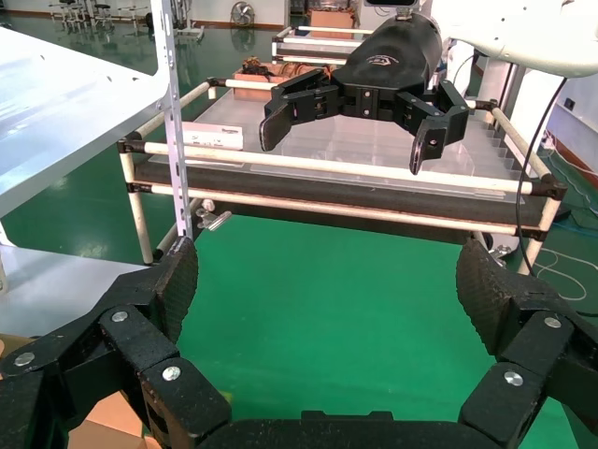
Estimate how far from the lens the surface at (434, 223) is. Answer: 0.974 meters
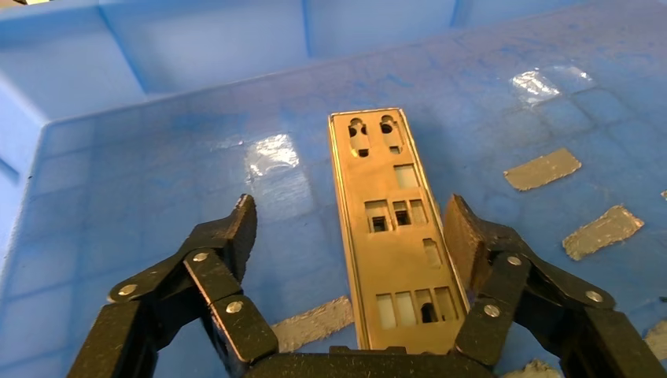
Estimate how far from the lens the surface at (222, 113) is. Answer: 0.236 meters
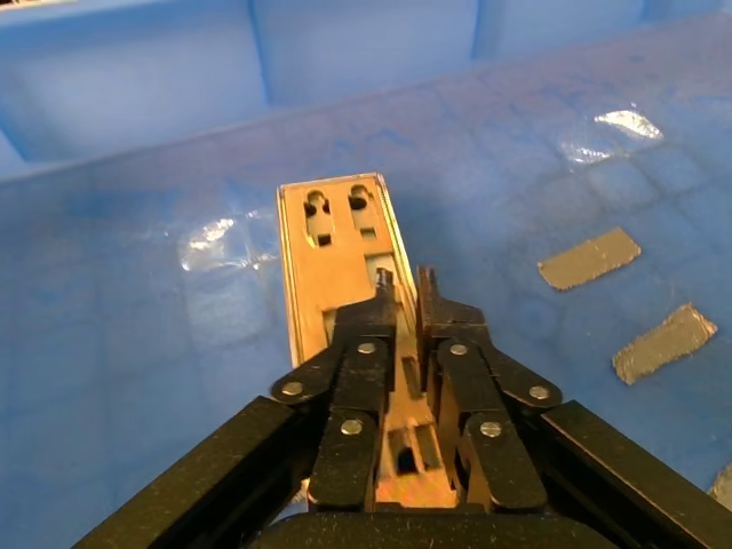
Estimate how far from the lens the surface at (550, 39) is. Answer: 0.300 meters
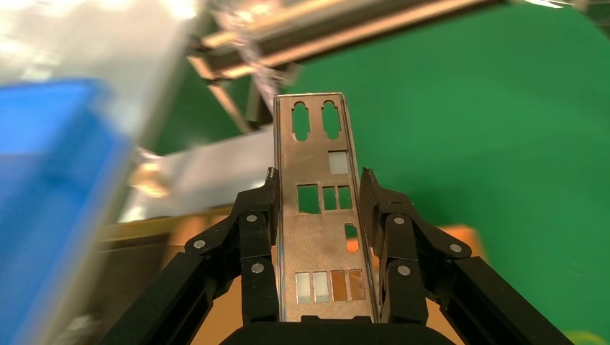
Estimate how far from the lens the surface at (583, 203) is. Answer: 0.375 meters
